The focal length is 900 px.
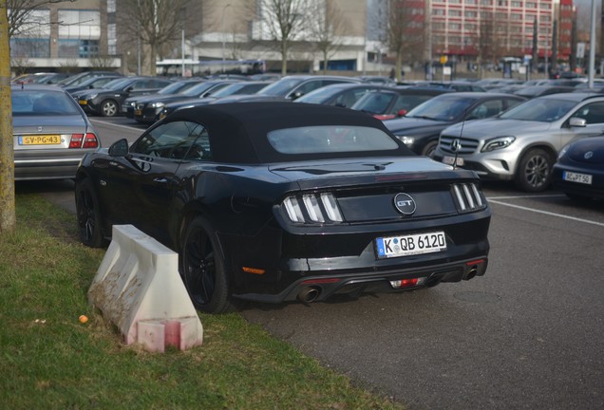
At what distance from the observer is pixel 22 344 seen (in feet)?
16.6

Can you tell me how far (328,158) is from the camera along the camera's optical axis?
254 inches

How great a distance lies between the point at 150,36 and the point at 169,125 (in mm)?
50615

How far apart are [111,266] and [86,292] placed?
0.48 meters

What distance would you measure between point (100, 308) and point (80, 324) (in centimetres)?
23

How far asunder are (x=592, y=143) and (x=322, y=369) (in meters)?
8.02

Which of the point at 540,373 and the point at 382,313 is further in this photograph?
the point at 382,313

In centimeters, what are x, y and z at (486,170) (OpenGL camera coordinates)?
(275, 52, -1337)

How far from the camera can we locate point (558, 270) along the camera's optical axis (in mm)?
7770

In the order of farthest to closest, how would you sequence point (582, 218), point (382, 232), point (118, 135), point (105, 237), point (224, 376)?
point (118, 135), point (582, 218), point (105, 237), point (382, 232), point (224, 376)

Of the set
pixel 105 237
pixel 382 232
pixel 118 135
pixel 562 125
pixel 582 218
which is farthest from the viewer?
pixel 118 135

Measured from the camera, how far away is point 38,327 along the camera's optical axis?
5.39 m

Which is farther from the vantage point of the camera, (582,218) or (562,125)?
(562,125)

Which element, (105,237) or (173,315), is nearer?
(173,315)

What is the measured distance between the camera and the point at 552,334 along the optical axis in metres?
5.84

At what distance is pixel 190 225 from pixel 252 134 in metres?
0.80

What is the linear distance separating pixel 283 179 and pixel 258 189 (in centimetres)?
17

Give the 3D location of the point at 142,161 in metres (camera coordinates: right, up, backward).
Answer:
(-1.30, 0.35, -7.35)

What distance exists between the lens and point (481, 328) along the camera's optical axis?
5965mm

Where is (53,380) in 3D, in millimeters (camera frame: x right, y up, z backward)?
(-1251, -883, -4531)

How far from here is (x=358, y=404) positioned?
4.43m

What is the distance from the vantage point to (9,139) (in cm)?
834

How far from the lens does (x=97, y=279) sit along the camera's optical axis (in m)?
6.05
